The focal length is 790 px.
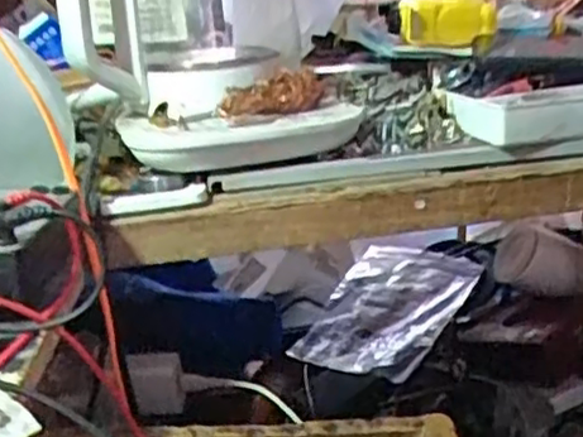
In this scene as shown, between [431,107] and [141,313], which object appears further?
[141,313]

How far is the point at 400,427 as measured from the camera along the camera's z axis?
0.438 m

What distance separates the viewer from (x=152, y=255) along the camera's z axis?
0.514 m

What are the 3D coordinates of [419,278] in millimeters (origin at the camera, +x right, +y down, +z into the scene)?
(145, 68, 899)

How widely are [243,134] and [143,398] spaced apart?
20.3 cm

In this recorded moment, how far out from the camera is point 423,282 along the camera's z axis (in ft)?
2.938

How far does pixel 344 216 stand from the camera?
511 mm

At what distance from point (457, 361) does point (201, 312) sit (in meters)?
0.275

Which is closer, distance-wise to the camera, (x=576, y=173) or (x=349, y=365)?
(x=576, y=173)

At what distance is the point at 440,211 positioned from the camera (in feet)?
1.664

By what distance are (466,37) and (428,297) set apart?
1.023 ft

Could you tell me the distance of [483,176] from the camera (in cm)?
52.0

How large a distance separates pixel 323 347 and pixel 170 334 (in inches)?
6.42

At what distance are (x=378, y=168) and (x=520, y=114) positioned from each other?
3.90 inches

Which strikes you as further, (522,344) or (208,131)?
(522,344)

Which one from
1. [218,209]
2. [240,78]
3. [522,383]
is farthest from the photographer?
[522,383]

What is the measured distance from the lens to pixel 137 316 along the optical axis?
0.822m

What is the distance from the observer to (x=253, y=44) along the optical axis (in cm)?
67.4

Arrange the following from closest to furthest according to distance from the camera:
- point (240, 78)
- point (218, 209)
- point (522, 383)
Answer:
point (218, 209), point (240, 78), point (522, 383)

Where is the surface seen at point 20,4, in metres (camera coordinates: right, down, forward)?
(-0.262, -0.207, 0.773)

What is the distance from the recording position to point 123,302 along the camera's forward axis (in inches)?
31.87

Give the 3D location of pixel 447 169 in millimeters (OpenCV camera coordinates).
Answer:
(102, -32, 525)

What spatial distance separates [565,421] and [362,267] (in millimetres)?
277
